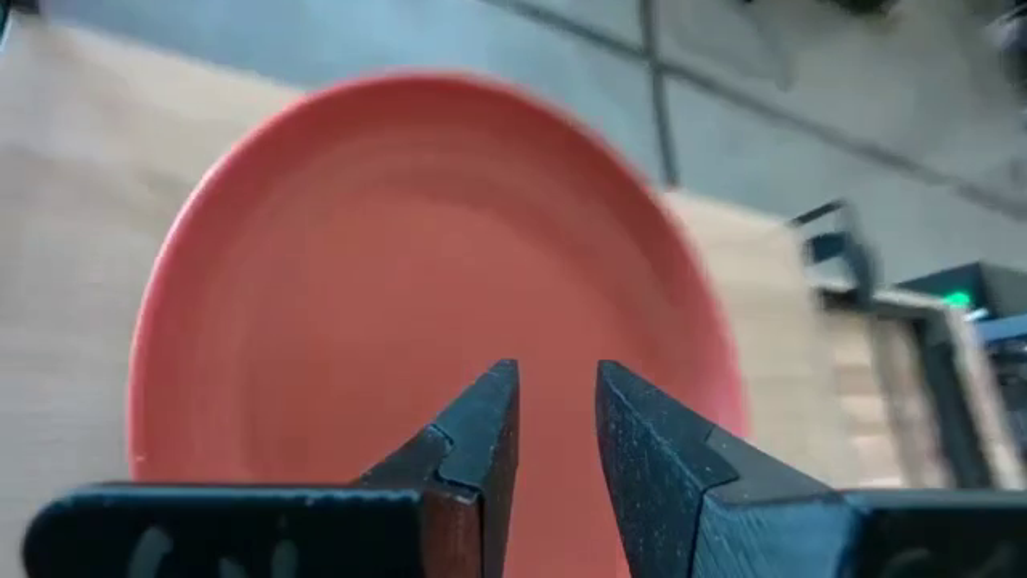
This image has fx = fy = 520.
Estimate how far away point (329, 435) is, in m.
0.160
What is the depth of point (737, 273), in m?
0.299
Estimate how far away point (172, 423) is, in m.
0.129
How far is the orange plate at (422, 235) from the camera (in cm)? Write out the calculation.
Real size ~ 19.9 cm
Edge pixels: (167, 242), (740, 392)
Size in pixels = sqrt((740 - 167)**2 + (392 - 242)**2) = 592 px
Depth = focal length * real size / size in pixels = 520 * 19.9 / 592 = 17.5 cm
